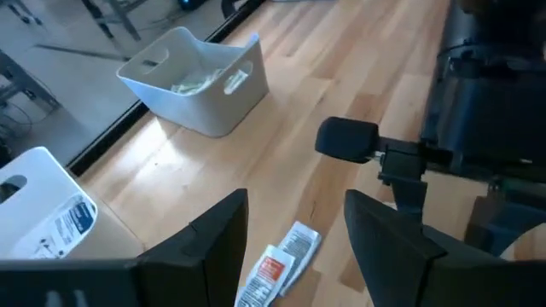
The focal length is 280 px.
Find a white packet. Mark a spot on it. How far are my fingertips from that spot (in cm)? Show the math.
Where the fingertips would meet: at (300, 204), depth ~ 11.0 cm
White packet: at (266, 277), depth ~ 24.2 cm
Ahead = object depth - fingertip depth = 24.2 - 11.0 = 13.2 cm
Right of the fingertips ~ -1.7 cm
Down from the fingertips ~ 8.7 cm
Distance = sqrt(ahead**2 + right**2 + down**2) = sqrt(13.2**2 + (-1.7)**2 + 8.7**2) = 15.9 cm
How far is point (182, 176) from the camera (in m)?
0.352
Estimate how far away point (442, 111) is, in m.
0.148
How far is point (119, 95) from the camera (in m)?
2.571
